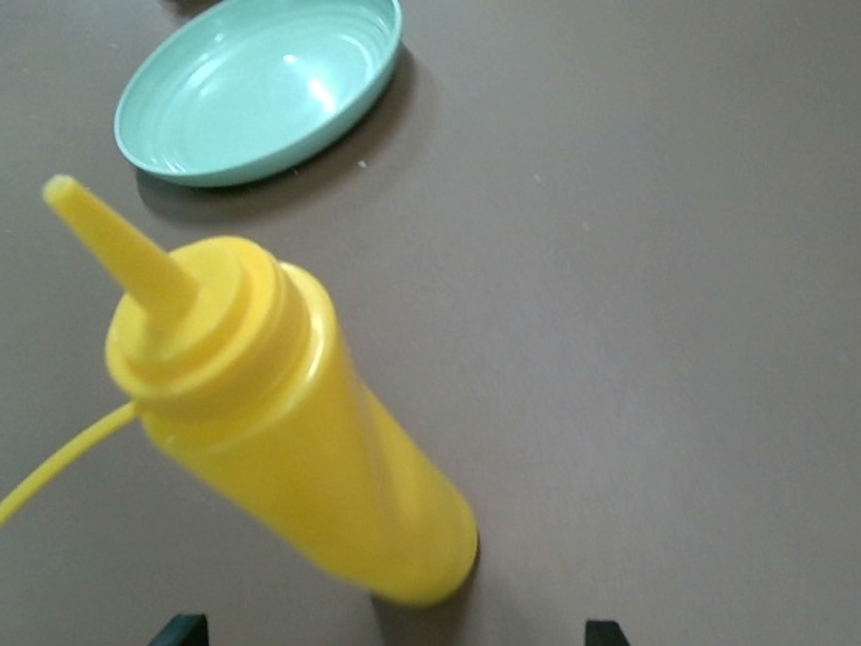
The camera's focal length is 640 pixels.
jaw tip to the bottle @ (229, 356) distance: 9 cm
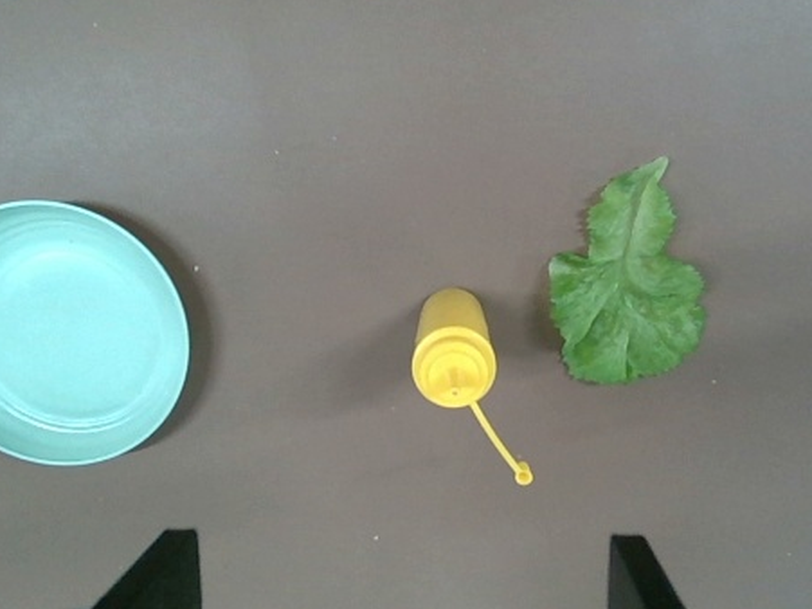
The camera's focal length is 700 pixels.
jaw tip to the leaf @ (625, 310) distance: 38 cm
